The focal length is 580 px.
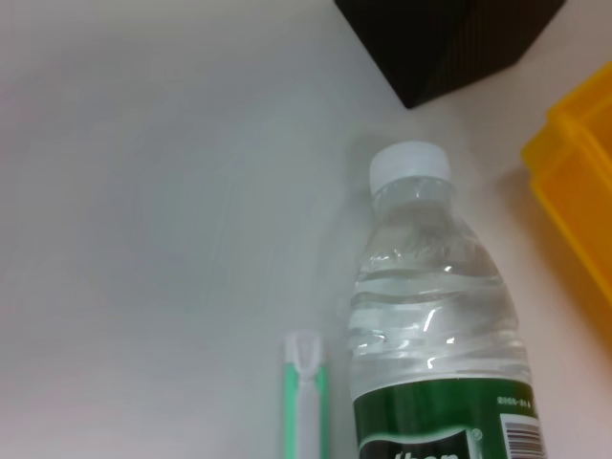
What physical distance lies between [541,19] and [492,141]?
56 millimetres

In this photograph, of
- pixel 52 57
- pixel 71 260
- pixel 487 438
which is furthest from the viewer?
pixel 52 57

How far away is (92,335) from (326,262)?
0.305 ft

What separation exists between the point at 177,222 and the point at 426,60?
124 millimetres

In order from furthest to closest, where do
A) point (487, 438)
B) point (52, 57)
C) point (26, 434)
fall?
point (52, 57) → point (26, 434) → point (487, 438)

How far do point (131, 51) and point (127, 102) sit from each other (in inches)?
1.06

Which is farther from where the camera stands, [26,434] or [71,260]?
[71,260]

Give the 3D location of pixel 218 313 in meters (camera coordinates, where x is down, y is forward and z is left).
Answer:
(0.032, 0.223, 0.036)

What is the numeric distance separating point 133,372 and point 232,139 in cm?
10.4

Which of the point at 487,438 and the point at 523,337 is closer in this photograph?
the point at 487,438

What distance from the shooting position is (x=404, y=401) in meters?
0.166

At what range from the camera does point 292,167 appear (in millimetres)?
252

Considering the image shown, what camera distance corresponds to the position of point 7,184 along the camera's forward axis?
0.227 metres

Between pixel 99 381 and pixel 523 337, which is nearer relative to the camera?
pixel 99 381

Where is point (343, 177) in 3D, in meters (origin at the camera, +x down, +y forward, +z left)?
(-0.024, 0.254, -0.014)

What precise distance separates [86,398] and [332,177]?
0.425 feet

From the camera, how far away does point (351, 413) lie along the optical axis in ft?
0.705

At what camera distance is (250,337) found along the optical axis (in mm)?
221

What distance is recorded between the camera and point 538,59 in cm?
30.0

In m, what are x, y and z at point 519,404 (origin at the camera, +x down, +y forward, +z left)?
(0.049, 0.165, -0.059)

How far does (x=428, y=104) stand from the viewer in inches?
10.90

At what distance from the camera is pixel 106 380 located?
207mm

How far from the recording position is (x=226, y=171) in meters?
0.245
